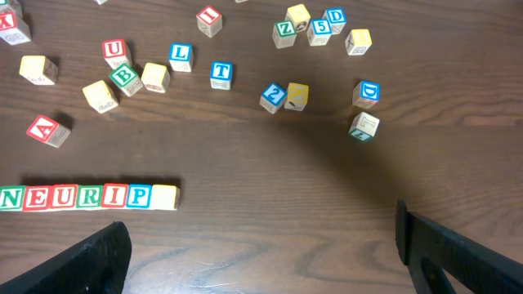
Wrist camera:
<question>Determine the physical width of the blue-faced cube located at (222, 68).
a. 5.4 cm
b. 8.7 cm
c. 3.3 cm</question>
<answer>c.</answer>
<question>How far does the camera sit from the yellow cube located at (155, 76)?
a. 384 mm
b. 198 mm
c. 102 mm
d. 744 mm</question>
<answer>a.</answer>
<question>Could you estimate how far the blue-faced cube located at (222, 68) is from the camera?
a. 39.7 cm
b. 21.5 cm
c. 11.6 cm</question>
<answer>a.</answer>
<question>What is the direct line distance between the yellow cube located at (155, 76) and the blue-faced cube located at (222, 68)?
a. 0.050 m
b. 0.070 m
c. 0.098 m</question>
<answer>c.</answer>
